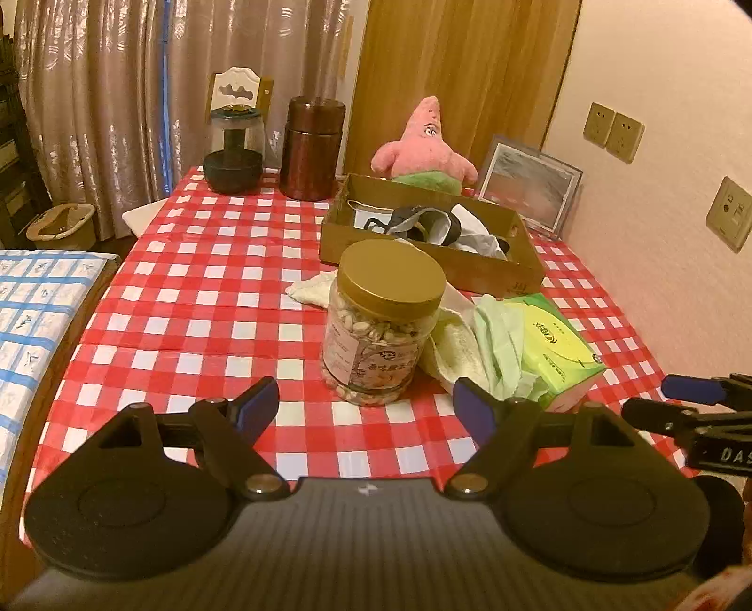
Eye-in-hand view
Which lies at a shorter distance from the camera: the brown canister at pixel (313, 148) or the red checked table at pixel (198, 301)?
red checked table

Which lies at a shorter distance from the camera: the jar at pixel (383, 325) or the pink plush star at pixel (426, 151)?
jar

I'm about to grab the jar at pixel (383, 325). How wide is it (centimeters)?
9.0

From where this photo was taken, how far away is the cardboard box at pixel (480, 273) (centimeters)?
48.4

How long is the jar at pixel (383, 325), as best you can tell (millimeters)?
164

